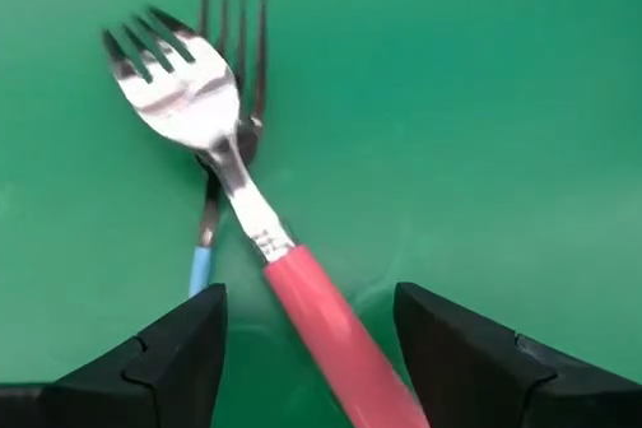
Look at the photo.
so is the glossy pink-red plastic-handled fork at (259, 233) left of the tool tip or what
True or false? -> True
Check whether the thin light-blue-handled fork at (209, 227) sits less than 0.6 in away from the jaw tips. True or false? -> False
